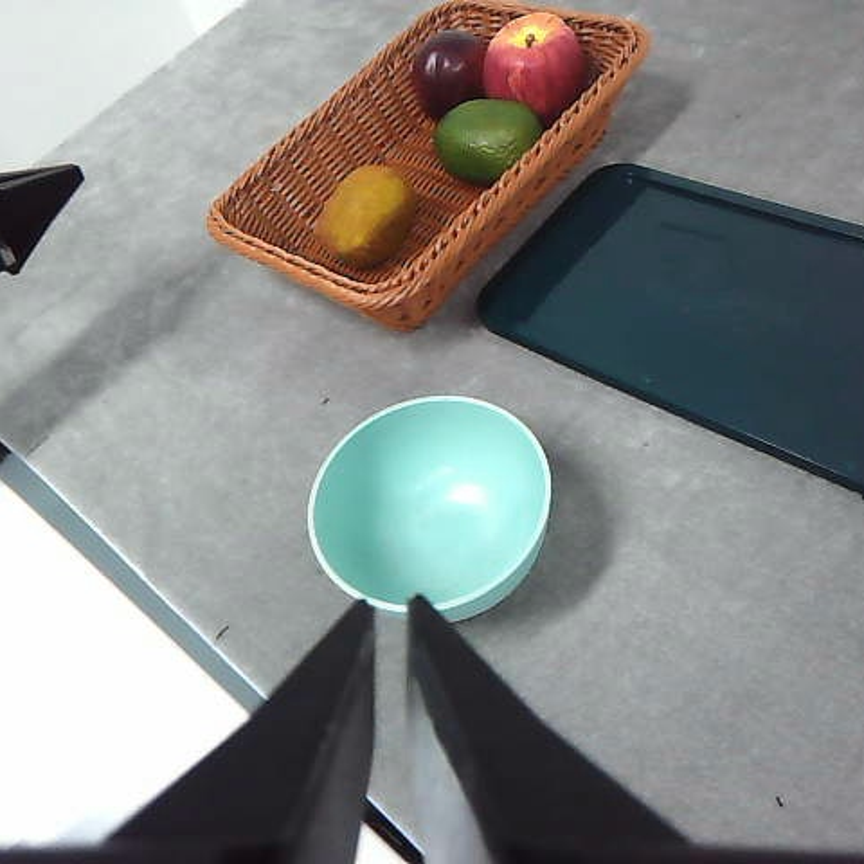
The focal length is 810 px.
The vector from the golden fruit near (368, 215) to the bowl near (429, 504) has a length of 0.203 meters.
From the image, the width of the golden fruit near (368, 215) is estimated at 0.057 meters.
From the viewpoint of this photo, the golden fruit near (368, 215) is 0.523 meters away.
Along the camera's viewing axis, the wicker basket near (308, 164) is 0.595 meters out.
